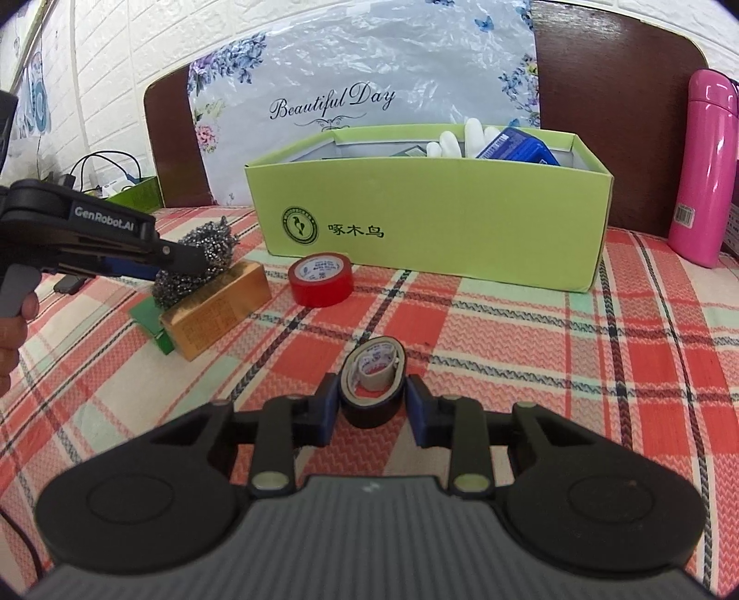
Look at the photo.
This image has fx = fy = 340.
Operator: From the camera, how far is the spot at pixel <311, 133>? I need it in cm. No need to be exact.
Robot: The spot at pixel <311, 133> sits about 40 cm away.
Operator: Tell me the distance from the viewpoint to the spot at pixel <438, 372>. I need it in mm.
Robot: 180 mm from the camera.
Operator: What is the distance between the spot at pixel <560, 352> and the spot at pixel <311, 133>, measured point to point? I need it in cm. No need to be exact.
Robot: 37 cm
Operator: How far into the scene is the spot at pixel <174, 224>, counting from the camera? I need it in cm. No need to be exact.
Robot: Approximately 46 cm.
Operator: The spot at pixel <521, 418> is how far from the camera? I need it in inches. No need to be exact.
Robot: Maybe 3 in.
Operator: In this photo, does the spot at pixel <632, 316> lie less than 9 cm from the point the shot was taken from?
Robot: No.
